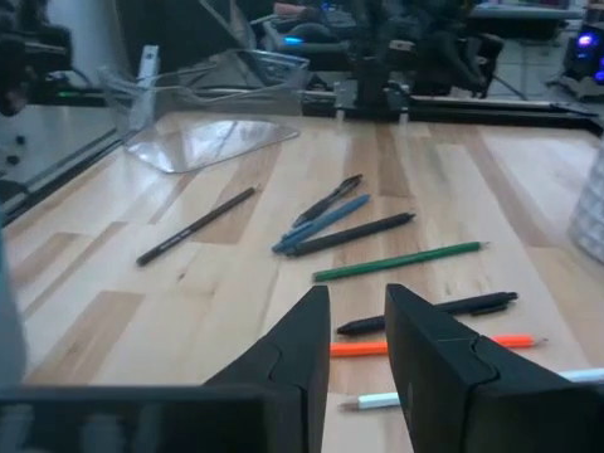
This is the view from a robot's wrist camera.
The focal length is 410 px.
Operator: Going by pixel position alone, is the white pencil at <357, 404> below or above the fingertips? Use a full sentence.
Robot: In the image, the white pencil at <357, 404> is below the fingertips.
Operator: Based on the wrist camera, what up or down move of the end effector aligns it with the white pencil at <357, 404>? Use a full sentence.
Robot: In the end effector frame, the vertical misalignment between the approach axis and the white pencil at <357, 404> is 12.5cm down.
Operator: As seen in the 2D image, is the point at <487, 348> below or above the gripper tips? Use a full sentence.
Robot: The point at <487, 348> appears below the gripper tips in the 2D image.
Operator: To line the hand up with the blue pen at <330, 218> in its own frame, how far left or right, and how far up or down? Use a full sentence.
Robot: The in-plane displacement from the gripper axis to the blue pen at <330, 218> amounts to 0.1cm to the right and 8.0cm down.
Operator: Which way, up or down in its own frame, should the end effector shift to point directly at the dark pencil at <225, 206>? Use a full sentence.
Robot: For pointing at the dark pencil at <225, 206>, the required vertical shift in gripper coordinates is down.
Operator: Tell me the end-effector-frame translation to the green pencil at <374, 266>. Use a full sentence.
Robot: The hand-frame displacement from the fingertips to the green pencil at <374, 266> is 3.6cm to the right, 9.7cm down and 21.8cm forward.
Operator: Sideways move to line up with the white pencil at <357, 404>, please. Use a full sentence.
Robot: With respect to the gripper tips, the lateral displacement of the white pencil at <357, 404> is 1.2cm to the right.
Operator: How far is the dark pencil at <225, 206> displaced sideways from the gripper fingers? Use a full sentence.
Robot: The left-right offset of the dark pencil at <225, 206> with respect to the end effector is 10.9cm to the left.
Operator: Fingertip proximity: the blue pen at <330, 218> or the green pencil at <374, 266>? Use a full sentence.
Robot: Between the blue pen at <330, 218> and the green pencil at <374, 266>, the end effector is closest to the green pencil.
